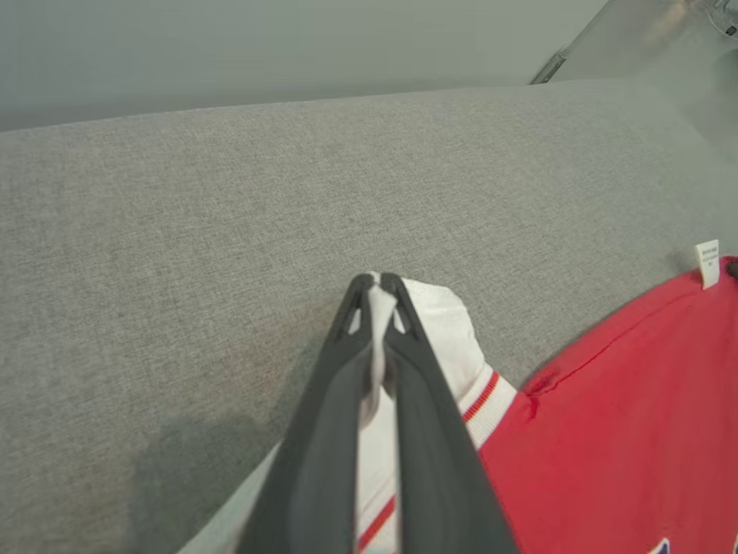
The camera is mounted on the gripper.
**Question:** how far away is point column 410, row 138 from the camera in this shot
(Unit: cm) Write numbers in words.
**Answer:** twenty-four centimetres

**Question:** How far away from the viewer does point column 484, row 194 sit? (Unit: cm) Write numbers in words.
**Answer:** twenty-three centimetres

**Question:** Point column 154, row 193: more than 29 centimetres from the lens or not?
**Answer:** no

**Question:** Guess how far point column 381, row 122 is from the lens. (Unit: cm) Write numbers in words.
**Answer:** twenty-four centimetres

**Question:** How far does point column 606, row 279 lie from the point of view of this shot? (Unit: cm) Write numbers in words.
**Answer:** twenty-three centimetres

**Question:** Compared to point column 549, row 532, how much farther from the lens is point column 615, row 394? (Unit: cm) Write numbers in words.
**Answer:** four centimetres

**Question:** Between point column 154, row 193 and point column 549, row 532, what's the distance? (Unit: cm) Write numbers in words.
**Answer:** twenty-one centimetres

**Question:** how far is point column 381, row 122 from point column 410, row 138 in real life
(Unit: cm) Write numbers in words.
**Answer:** two centimetres

